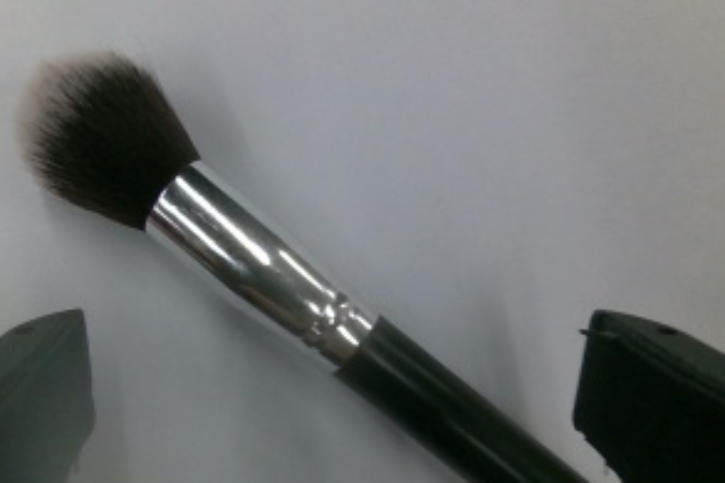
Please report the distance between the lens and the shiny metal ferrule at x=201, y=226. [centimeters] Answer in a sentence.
The distance between the lens and the shiny metal ferrule at x=201, y=226 is 10.7 centimeters.
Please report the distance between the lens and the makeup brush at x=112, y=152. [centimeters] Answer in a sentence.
The distance between the lens and the makeup brush at x=112, y=152 is 10.1 centimeters.
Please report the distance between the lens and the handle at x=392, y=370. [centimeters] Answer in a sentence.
The distance between the lens and the handle at x=392, y=370 is 11.0 centimeters.
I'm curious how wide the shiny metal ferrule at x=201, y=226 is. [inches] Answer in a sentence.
A grasp on the shiny metal ferrule at x=201, y=226 requires a jaw opening of about 0.6 inches.
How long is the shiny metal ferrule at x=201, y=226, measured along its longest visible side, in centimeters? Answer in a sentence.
In the real world, the longest dimension of the shiny metal ferrule at x=201, y=226 is about 4.9 centimeters.
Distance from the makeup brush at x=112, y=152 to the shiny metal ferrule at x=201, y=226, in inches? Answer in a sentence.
The 3D distance between the shiny metal ferrule at x=201, y=226 and the makeup brush at x=112, y=152 comes to 0.8 inches.
